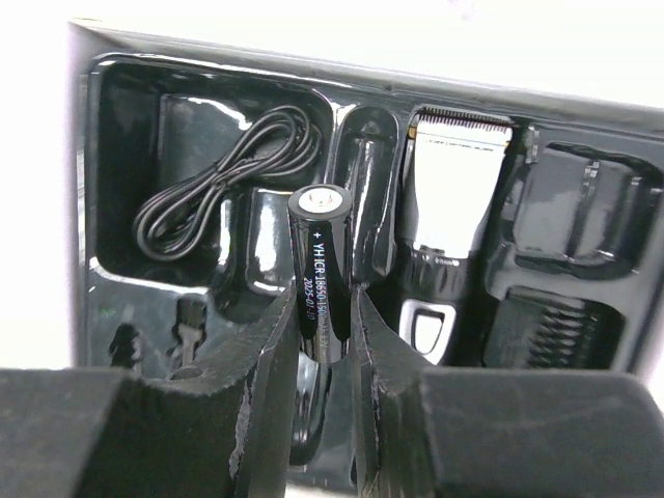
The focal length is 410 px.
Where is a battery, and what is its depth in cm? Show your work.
Location: (319, 208)
Edges: (295, 274), (350, 274)
Apparent size = 350 − 295 = 55 px
Real size ≈ 1.7 cm
Depth = focal length × real size / apparent size = 410 × 1.7 / 55 = 12.7 cm
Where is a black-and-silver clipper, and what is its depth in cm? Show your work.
Location: (454, 149)
Edges: (400, 222), (479, 244)
Apparent size = √((479 − 400)² + (244 − 222)²) = 82 px
Real size ≈ 3.6 cm
Depth = focal length × real size / apparent size = 410 × 3.6 / 82 = 18.0 cm
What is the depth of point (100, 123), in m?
0.173
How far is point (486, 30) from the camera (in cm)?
14.7
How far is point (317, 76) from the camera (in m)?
0.162
